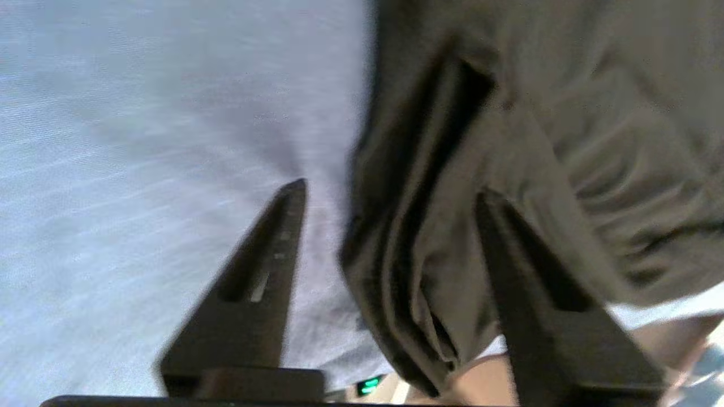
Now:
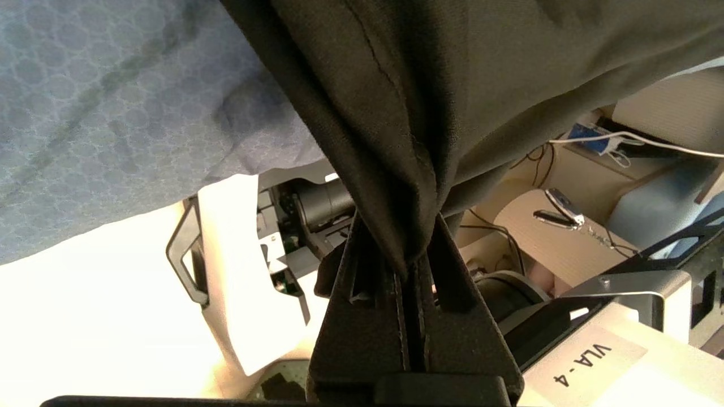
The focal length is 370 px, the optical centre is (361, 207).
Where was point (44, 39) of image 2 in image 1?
[300, 344]
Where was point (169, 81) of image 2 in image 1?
[340, 358]
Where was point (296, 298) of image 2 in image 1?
out of view
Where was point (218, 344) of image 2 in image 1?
out of view
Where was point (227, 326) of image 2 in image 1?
out of view
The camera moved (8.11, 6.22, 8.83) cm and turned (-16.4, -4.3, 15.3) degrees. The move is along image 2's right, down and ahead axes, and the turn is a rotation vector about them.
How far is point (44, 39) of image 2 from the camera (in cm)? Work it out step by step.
Same point in image 1: (300, 344)
Lens distortion: small
Without the rotation = (300, 344) rotated by (16.4, 4.3, -15.3) degrees = (353, 240)
Disparity in x = 353 - 44 = 309 px
Pixels from centre = 353 - 361 = -8 px
Depth = (focal length × move right - pixels from centre × move ahead) / disparity = (370 × 8.11 - (-8) × 8.83) / 309 = (3000.7 - (-70.64)) / 309 = 3071.34 / 309 = 9.9 cm
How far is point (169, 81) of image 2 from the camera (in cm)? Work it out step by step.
Same point in image 1: (340, 358)
Lens distortion: small
Without the rotation = (340, 358) rotated by (16.4, 4.3, -15.3) degrees = (392, 242)
Disparity in x = 392 - 169 = 223 px
Pixels from centre = 392 - 361 = 31 px
Depth = (focal length × move right - pixels from centre × move ahead) / disparity = (370 × 8.11 - 31 × 8.83) / 223 = (3000.7 - 273.73) / 223 = 2726.97 / 223 = 12.2 cm
